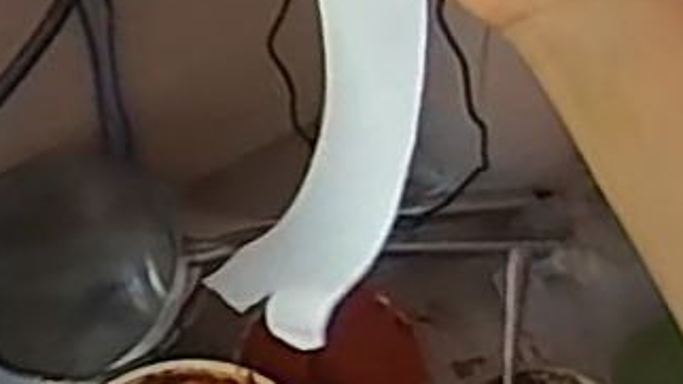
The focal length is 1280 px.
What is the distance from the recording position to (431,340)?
0.92 meters

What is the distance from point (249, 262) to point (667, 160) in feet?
0.44

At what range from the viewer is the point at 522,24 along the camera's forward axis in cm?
34.5

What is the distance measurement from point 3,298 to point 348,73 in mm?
490

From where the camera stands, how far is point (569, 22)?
13.05 inches

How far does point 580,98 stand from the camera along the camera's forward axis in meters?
0.35

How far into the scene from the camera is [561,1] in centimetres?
32.7

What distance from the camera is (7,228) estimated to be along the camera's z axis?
32.76 inches

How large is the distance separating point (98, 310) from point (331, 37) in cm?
46.3

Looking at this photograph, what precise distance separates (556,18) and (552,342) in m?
0.60

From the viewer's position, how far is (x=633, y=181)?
356mm

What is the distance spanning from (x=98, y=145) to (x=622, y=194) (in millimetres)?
613

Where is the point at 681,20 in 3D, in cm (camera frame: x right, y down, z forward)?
(8.7, -4.4, 33.1)

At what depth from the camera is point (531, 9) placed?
1.105ft

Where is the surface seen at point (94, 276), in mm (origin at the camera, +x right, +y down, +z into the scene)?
(-161, 55, 832)

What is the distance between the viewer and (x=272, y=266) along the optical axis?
15.62 inches

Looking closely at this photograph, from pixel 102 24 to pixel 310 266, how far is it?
485 millimetres

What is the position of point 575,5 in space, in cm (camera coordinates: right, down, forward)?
(5.9, -4.7, 32.6)
